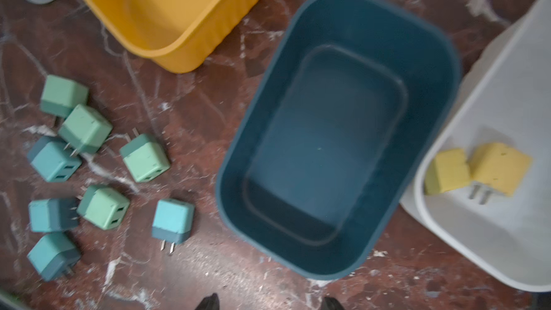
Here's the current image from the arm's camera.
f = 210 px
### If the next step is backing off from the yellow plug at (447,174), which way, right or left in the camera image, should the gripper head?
Left.

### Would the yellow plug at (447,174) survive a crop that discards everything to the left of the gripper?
Yes.

